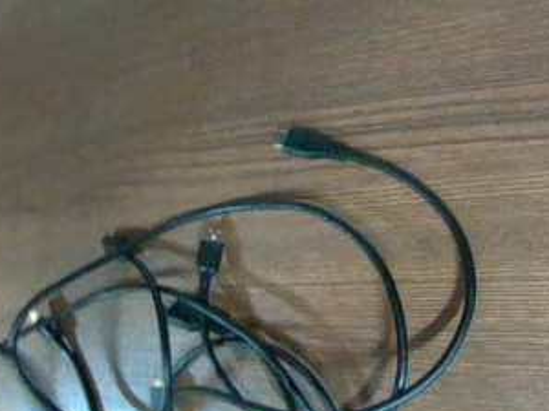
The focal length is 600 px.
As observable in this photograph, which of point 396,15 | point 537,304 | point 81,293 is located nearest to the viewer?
point 537,304

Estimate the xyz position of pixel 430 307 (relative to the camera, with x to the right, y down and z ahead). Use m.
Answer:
(0.087, 0.057, 0.324)

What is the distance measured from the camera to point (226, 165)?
1.278 feet

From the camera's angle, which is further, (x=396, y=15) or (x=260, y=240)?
(x=260, y=240)

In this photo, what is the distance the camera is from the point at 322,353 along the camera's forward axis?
0.352 metres

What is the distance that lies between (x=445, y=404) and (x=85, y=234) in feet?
0.919

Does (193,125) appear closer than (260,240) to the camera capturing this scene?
No

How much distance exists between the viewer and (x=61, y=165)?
1.502 ft

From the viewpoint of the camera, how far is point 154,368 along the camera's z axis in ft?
1.343

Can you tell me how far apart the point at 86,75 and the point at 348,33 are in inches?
8.11

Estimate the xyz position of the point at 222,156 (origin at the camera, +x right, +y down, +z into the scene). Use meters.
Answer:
(-0.034, -0.032, 0.391)

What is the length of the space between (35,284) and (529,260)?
14.14 inches

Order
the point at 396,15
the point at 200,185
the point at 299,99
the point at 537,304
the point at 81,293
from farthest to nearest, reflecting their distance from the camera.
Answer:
1. the point at 81,293
2. the point at 200,185
3. the point at 299,99
4. the point at 396,15
5. the point at 537,304

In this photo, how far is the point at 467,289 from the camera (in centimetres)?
31.4

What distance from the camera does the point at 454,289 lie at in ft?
1.046

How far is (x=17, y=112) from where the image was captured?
48.3cm

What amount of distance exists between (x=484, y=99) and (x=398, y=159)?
0.056 m

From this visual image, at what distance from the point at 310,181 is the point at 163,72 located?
0.137 meters

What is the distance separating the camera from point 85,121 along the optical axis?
44.9cm

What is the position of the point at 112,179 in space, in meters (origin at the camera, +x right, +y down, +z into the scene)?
(-0.117, -0.018, 0.434)

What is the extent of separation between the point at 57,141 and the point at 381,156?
0.844ft

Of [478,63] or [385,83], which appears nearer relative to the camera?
[478,63]

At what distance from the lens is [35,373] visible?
462mm
